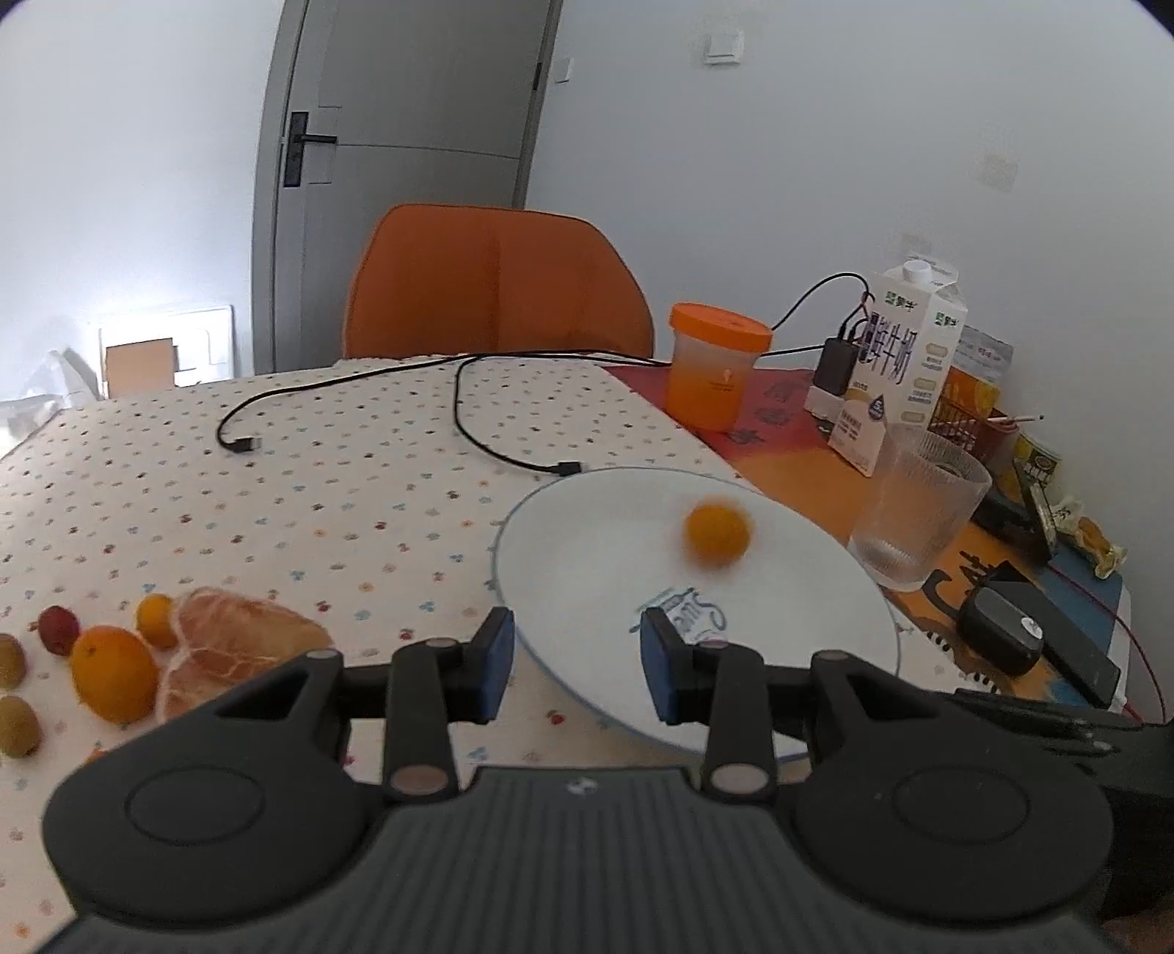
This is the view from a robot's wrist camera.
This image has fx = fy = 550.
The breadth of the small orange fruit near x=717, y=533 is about 3.9 centimeters.
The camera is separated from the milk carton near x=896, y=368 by 45.1 centimeters.
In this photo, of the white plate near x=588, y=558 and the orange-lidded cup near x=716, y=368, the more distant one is the orange-lidded cup.
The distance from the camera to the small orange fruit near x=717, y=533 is 29.4 centimeters.
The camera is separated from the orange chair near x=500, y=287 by 78.1 centimeters.
